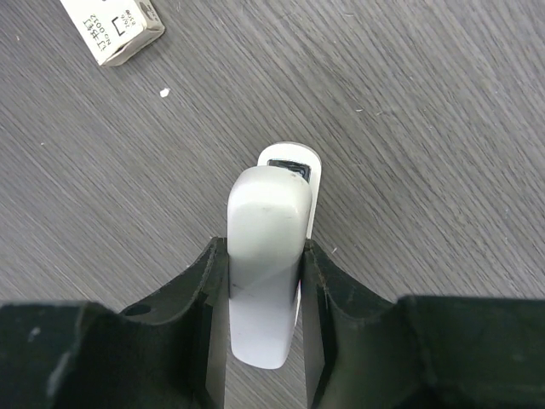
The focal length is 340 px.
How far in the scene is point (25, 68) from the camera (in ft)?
0.562

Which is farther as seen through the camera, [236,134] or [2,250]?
[2,250]

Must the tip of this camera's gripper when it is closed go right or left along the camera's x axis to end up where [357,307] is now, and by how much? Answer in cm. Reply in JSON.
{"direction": "right", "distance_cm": 2.2}

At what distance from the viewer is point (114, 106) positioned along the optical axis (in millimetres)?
168

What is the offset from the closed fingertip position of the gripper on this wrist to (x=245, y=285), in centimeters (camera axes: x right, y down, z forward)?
(-0.7, 1.2, -1.9)

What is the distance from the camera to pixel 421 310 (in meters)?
0.037

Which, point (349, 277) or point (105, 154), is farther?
point (105, 154)

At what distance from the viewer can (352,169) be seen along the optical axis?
15.4 centimetres

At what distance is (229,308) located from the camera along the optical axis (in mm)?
141

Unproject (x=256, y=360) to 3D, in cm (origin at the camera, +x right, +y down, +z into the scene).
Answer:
(-0.8, 7.5, 16.2)

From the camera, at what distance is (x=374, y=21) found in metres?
0.131

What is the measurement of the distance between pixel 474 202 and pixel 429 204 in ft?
0.062

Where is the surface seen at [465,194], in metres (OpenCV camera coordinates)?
(0.085, -0.005, 0.148)

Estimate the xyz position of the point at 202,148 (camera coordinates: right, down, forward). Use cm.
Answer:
(-3.5, -2.9, 16.6)

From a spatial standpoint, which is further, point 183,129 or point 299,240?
point 183,129

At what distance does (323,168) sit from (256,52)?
59 mm

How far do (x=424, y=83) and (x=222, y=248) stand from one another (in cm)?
10.5

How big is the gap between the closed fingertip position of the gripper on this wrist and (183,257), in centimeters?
6.6

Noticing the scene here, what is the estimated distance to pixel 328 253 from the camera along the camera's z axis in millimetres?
172

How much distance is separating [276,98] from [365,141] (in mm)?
44

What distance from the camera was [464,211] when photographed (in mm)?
150

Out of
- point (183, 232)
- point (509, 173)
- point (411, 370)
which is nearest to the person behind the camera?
point (411, 370)

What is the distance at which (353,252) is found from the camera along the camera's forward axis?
0.554ft

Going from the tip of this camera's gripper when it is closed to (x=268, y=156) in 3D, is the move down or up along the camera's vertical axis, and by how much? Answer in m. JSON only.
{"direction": "up", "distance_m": 0.041}

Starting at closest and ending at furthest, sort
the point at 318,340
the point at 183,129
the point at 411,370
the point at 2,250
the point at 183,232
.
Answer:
the point at 411,370, the point at 318,340, the point at 183,129, the point at 183,232, the point at 2,250

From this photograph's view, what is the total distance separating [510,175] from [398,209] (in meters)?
0.047

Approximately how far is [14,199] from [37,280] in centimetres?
5.9
